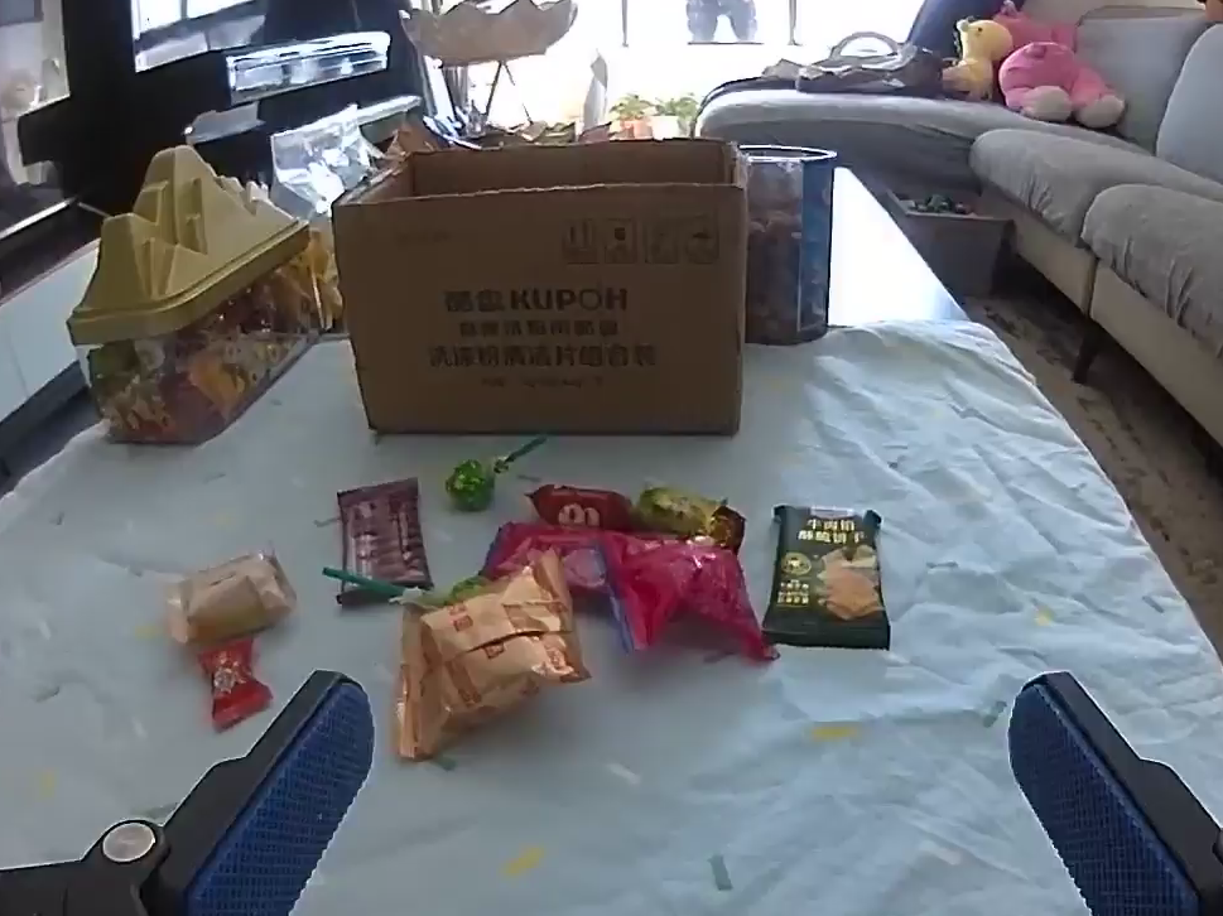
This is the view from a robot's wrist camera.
Query: Which would less easily pass through a narrow gap, the dark green packet at x=823, y=569 or the box at x=537, y=290?
Result: The box
Query: If the robot turned its wrist camera as little as possible so that the dark green packet at x=823, y=569 just slipped out of view, would it turn left or right?
Result: Left
